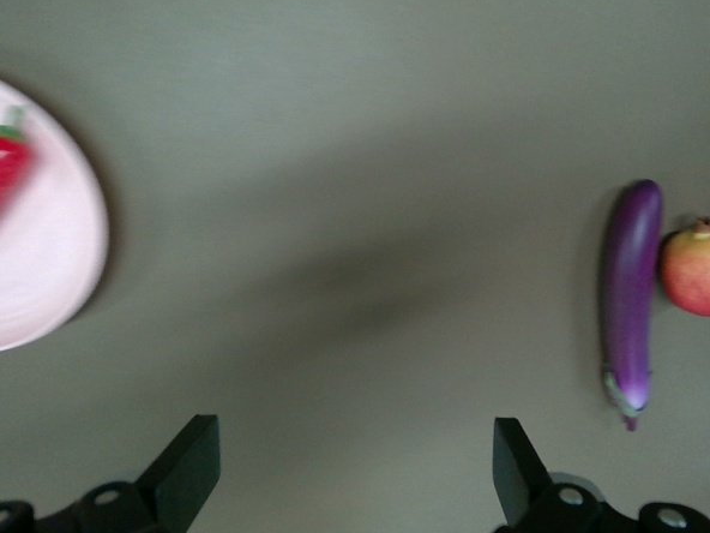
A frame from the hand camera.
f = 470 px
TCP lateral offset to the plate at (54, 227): Left 9 inches.
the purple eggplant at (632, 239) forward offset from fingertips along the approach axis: 9 inches.
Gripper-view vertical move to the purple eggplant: Up.
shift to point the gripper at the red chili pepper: Left 9 inches, then up 4 inches.
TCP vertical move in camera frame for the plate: Up.
